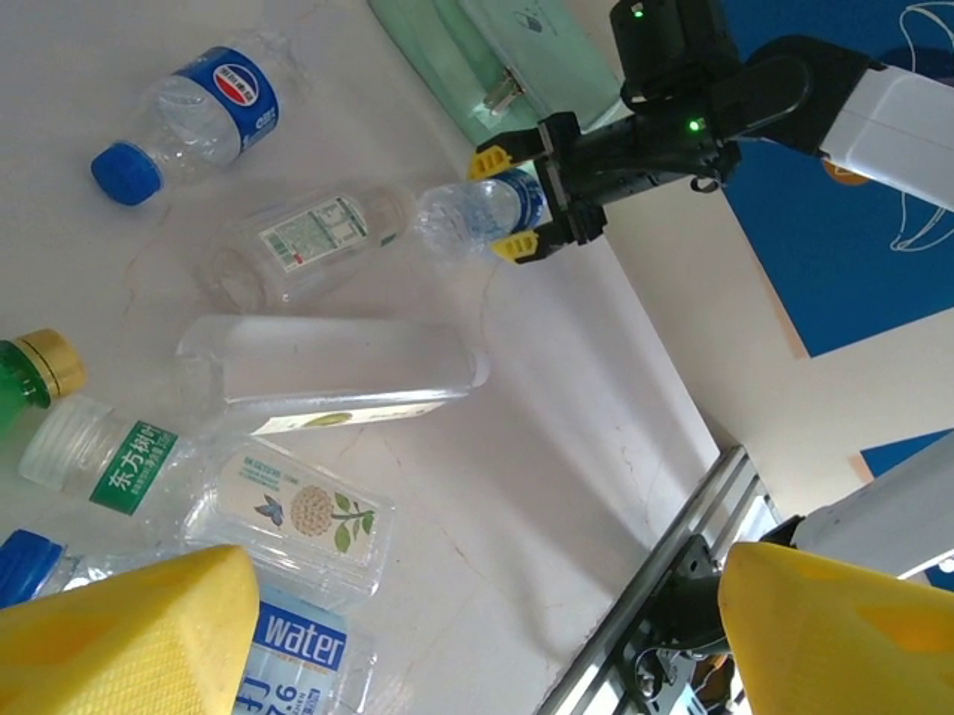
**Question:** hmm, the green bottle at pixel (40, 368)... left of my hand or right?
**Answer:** left

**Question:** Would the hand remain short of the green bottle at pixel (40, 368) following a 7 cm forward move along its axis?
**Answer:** yep

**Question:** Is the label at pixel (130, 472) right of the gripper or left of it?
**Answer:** left

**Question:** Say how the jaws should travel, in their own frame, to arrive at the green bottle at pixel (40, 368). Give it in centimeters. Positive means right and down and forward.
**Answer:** [-18.3, 3.6, 14.3]

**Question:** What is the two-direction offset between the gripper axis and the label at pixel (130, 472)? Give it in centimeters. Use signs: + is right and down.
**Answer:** [-15.2, 8.2]

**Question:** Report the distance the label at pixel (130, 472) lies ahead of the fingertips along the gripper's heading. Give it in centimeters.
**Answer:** 13.4

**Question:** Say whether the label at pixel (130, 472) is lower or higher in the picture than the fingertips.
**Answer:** higher

